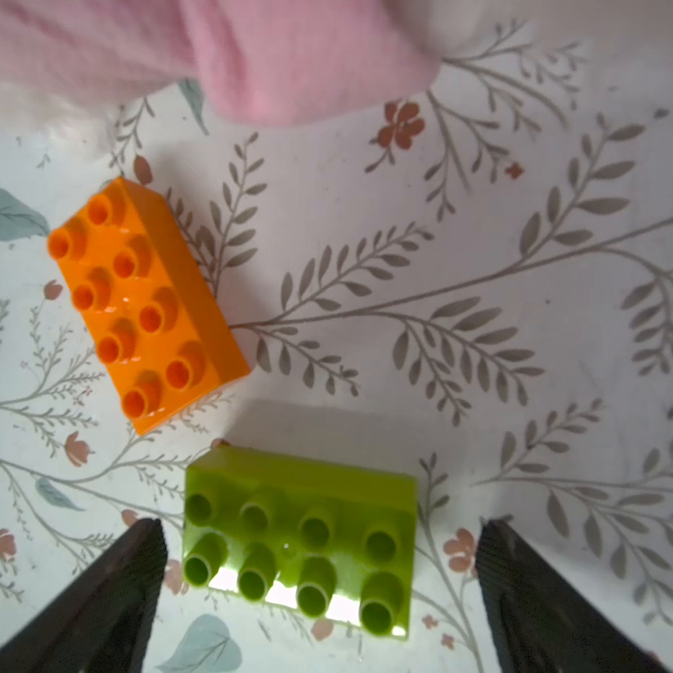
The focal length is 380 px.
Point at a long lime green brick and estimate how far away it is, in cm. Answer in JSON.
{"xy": [298, 531], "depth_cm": 9.8}
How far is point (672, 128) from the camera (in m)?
0.093
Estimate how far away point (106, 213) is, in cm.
11.3
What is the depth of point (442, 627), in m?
0.111
